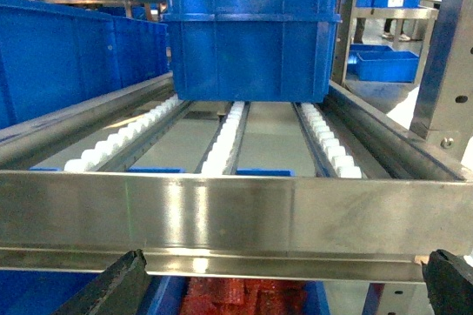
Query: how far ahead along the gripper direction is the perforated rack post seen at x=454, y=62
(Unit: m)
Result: Around 0.284 meters forward.
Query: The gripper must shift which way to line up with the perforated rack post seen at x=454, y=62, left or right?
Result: Hmm, right.
